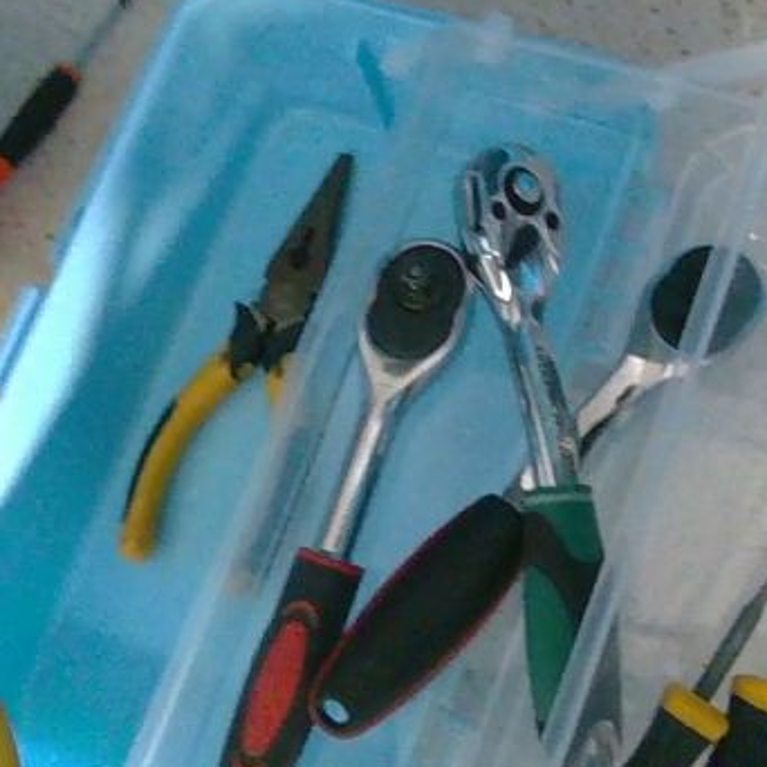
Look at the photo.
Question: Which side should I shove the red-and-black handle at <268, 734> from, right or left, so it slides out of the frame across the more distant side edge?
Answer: Left

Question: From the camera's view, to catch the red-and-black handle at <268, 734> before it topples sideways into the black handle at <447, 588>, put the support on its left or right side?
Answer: Right

